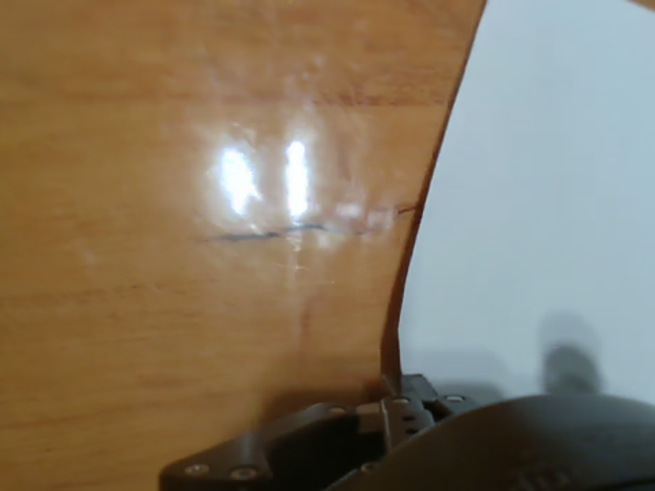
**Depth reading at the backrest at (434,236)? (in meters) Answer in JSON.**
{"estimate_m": null}

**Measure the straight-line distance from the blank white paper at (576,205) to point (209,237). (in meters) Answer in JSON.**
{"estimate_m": 0.159}

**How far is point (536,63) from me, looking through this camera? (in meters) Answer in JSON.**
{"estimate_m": 0.273}

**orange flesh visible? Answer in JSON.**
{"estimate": false}

